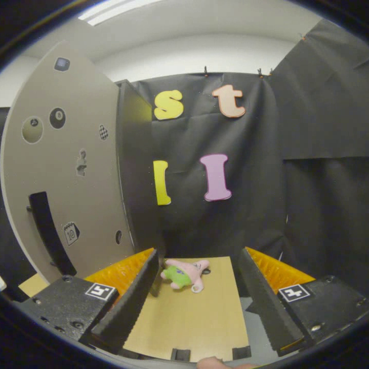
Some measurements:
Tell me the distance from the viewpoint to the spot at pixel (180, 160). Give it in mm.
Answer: ~996 millimeters
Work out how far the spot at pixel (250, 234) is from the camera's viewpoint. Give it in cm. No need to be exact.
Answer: ~98 centimeters
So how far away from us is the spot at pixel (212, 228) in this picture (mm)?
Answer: ~1011 millimeters
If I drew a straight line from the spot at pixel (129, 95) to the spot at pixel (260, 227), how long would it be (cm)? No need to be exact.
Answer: ~107 centimeters
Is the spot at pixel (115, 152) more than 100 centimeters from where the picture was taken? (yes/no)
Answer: no
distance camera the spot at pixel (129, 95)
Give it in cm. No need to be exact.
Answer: ~49 centimeters
